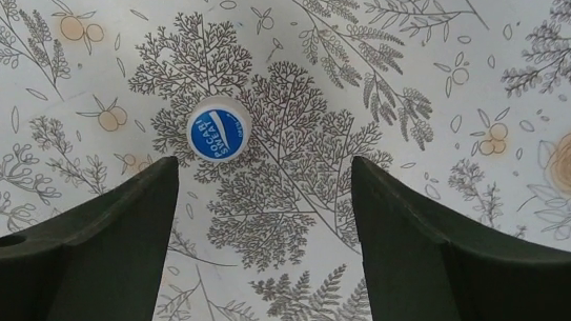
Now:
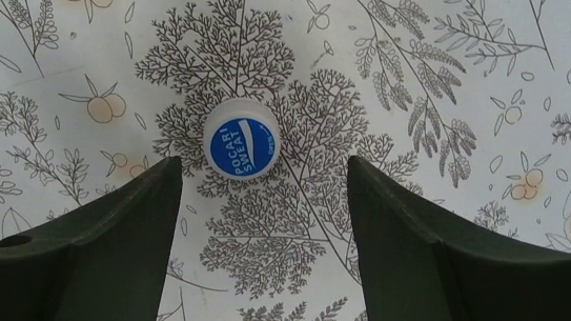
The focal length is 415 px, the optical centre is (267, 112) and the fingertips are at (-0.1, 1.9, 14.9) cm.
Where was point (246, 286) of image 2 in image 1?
[252, 260]
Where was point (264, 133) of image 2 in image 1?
[231, 119]
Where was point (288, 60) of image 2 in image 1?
[246, 59]
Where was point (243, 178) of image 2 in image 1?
[224, 161]
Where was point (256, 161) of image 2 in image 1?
[229, 144]
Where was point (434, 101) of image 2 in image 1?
[382, 74]
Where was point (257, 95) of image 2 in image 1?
[227, 91]
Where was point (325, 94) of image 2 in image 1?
[283, 82]
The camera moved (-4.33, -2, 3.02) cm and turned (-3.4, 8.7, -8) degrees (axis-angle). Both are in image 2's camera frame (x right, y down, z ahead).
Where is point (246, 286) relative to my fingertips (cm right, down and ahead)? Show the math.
Same point in image 1: (252, 260)
Lens distortion: small
With the camera's turn undone = (252, 260) rotated by (3.4, -8.7, 8) degrees = (170, 228)
Disparity in x = 170 - 246 = -76 px
Pixels from centre = 170 - 267 = -97 px
Depth = (focal length × move right - pixels from centre × move ahead) / disparity = (415 × (-4.33) - (-97) × 3.02) / (-76) = (-1796.95 - (-292.94)) / (-76) = -1504.01 / (-76) = 19.8 cm
Right of the camera = (x - centre x) × depth / focal length = (246 - 267) × 19.8 / 415 = -1.0 cm
Down from the camera = (y - centre y) × depth / focal length = (286 - 112) × 19.8 / 415 = 8.3 cm
Offset = (right, down, depth) - fingertips = (-1.0, 8.3, 19.8) - (-0.1, 1.9, 14.9) = (-0.9, 6.4, 4.9) cm
Would the fingertips close on that exact spot? no
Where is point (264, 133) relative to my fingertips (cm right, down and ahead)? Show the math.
Same point in image 1: (231, 119)
Lens distortion: small
With the camera's turn undone = (231, 119) rotated by (3.4, -8.7, 8) degrees = (167, 85)
Disparity in x = 167 - 264 = -97 px
Pixels from centre = 167 - 267 = -100 px
Depth = (focal length × move right - pixels from centre × move ahead) / disparity = (415 × (-4.33) - (-100) × 3.02) / (-97) = (-1796.95 - (-302)) / (-97) = -1494.95 / (-97) = 15.4 cm
Right of the camera = (x - centre x) × depth / focal length = (264 - 267) × 15.4 / 415 = -0.1 cm
Down from the camera = (y - centre y) × depth / focal length = (133 - 112) × 15.4 / 415 = 0.8 cm
Offset = (right, down, depth) - fingertips = (-0.1, 0.8, 15.4) - (-0.1, 1.9, 14.9) = (0.0, -1.1, 0.5) cm
Would the fingertips close on that exact spot? maybe
